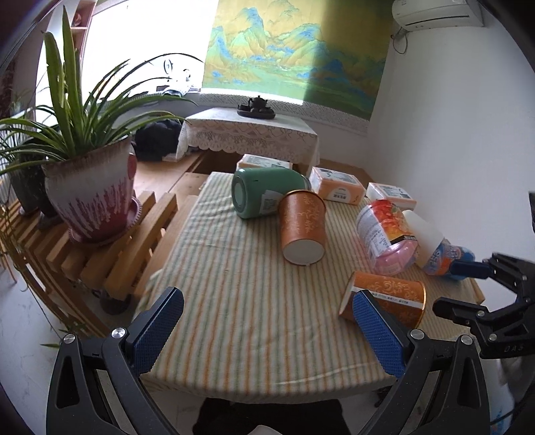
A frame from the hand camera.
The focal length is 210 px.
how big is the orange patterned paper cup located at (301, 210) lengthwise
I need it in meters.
0.105 m
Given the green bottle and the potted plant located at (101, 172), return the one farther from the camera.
the green bottle
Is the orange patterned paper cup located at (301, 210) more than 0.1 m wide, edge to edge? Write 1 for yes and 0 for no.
0
